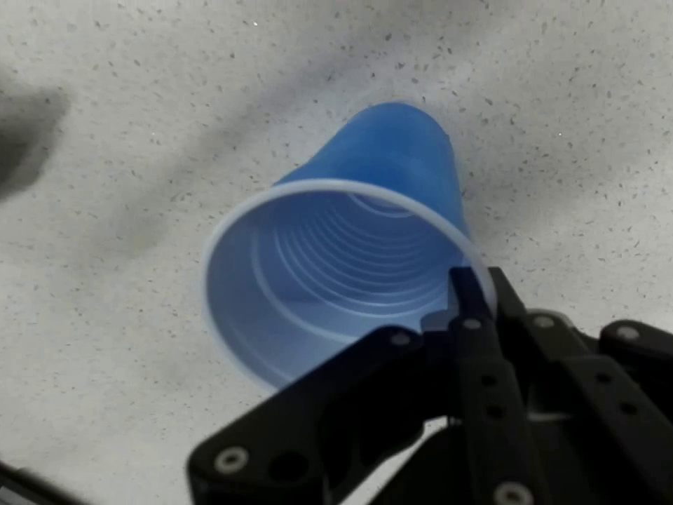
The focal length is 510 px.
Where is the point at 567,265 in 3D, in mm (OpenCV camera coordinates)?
(127, 7, 272)

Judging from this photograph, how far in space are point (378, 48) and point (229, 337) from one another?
140 millimetres

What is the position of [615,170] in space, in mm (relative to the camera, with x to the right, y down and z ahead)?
(136, -40, 240)

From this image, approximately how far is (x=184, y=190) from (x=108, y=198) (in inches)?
1.70

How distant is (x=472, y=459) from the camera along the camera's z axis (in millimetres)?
74

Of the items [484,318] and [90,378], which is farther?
[90,378]

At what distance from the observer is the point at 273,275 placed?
0.618ft

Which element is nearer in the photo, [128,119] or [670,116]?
[670,116]

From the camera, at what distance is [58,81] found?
254 millimetres

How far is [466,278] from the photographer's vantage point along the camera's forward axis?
154 mm

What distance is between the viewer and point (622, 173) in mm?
240

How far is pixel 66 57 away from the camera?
248 millimetres

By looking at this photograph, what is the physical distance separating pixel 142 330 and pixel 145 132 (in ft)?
0.445

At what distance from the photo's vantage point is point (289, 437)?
92 millimetres

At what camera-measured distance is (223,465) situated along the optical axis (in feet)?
0.283

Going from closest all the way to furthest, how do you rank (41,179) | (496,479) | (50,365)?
(496,479)
(41,179)
(50,365)

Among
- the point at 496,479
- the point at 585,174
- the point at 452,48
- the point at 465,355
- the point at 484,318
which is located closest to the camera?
the point at 496,479

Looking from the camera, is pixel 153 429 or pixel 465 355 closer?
pixel 465 355

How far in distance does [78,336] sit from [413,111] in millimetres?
261

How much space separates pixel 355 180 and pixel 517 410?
6.4 cm

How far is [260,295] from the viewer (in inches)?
7.20

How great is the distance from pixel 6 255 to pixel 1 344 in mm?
79

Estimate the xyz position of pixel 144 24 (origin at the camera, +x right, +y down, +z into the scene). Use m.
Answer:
(-0.084, -0.100, 0.234)
